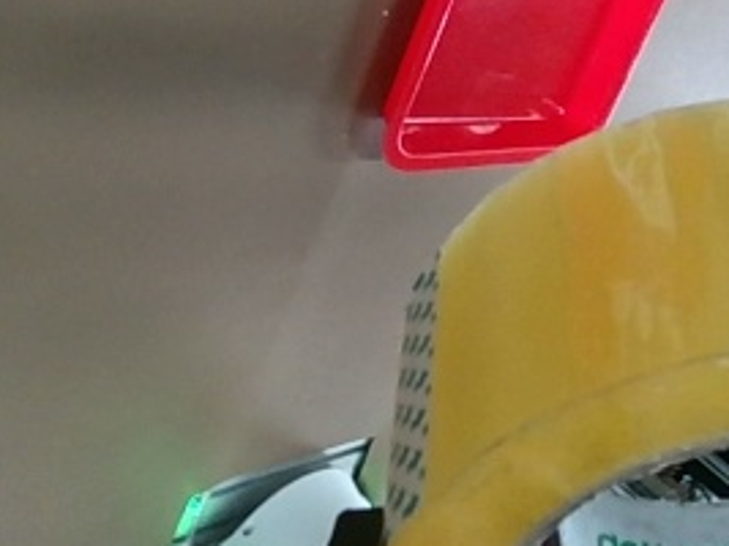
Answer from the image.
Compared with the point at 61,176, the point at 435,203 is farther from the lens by 26.0 cm.
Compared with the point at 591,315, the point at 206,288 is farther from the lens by 61.5 cm.
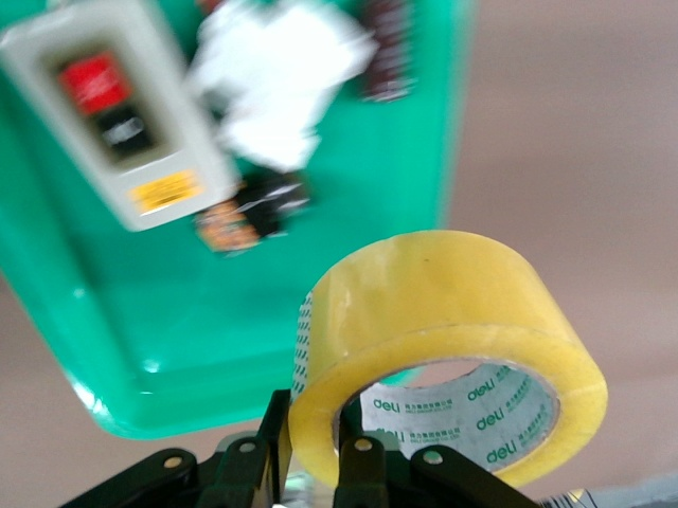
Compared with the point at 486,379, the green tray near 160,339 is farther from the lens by 12.4 cm.
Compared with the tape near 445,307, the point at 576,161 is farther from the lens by 18.8 cm.
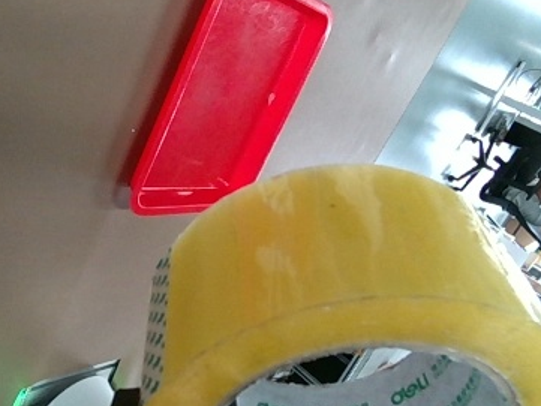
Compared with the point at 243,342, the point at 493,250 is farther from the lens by 2.1 cm.
